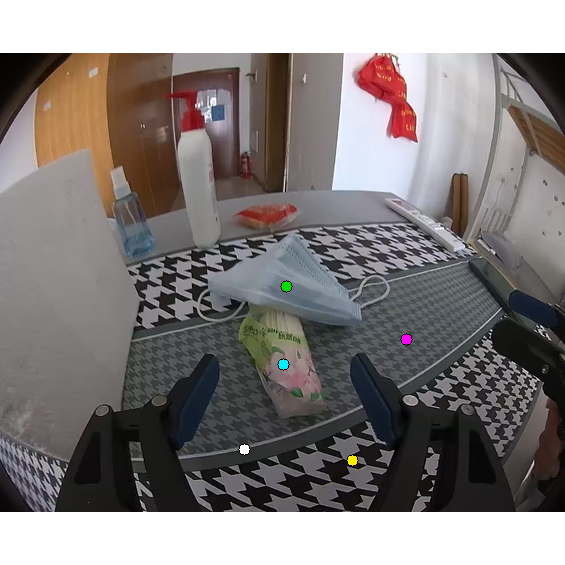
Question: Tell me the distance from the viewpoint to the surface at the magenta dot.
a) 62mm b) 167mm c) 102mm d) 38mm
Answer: b) 167mm

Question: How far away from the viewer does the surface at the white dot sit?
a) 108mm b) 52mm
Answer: a) 108mm

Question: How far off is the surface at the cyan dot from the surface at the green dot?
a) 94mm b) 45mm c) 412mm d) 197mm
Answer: b) 45mm

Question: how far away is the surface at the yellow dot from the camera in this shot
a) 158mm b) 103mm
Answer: b) 103mm

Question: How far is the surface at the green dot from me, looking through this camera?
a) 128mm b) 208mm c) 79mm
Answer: a) 128mm

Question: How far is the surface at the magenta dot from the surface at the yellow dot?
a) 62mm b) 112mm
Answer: b) 112mm

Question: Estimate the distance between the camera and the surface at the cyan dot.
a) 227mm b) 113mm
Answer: b) 113mm

